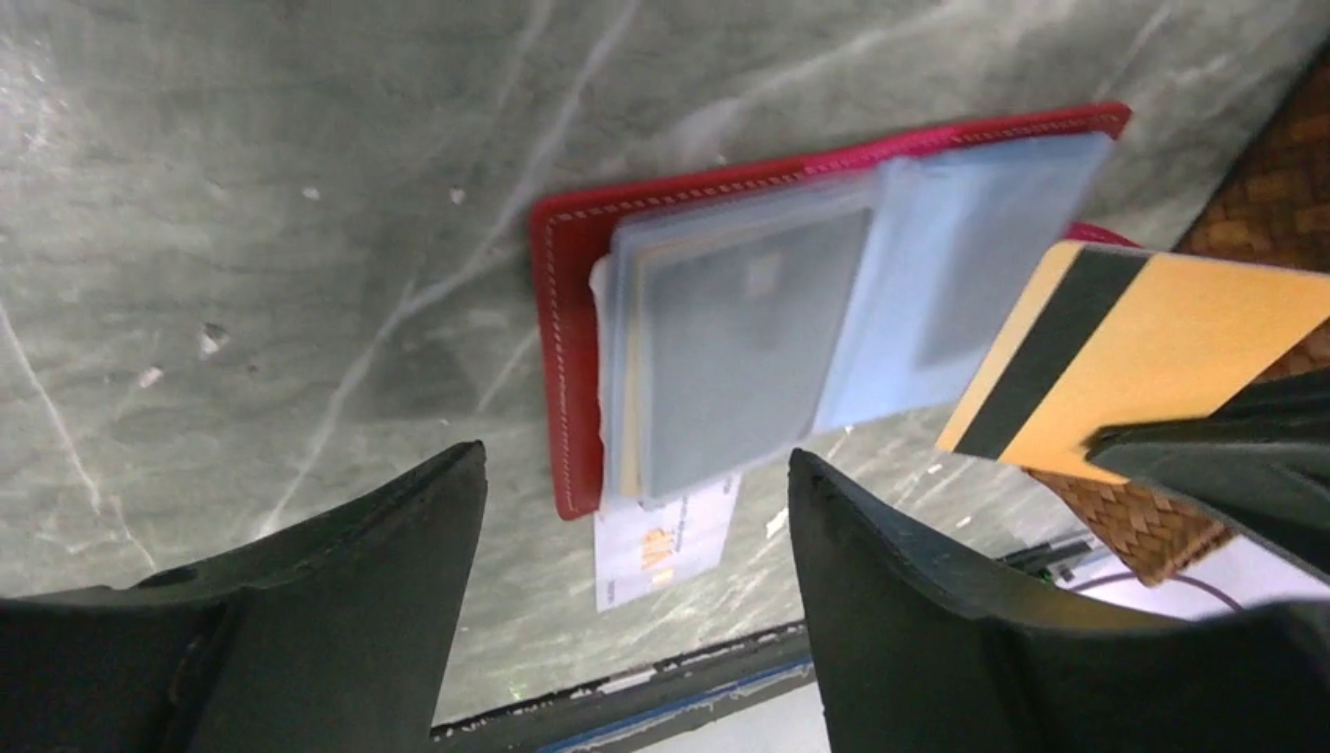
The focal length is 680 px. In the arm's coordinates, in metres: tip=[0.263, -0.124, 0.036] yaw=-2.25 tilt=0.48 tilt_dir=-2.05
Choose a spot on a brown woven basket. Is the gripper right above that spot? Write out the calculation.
Brown woven basket: pixel (1263, 223)
Where the gripper would land: (607, 412)
Error right in the picture ≈ 0.236 m
Error up in the picture ≈ -0.006 m (measured parallel to the ground, though from here the point appears above the landing spot)
Picture right, in the arm's axes = (cos(yaw), sin(yaw)) = (cos(-2.25), sin(-2.25)) = (-0.628, -0.778)
Picture up, in the arm's axes = (-sin(yaw), cos(yaw)) = (0.778, -0.628)
Move = error right × picture right + error up × picture up = 0.236 × (-0.628, -0.778) + (-0.006) × (0.778, -0.628) = (-0.153, -0.180) m
New position = tip + move = (0.263, -0.124) + (-0.153, -0.180) = (0.110, -0.304) m
Length of the move = √((-0.153)² + (-0.180)²) = 0.236 m
Lined up (within 0.02 m)? 0.236 ≥ 0.02, so no
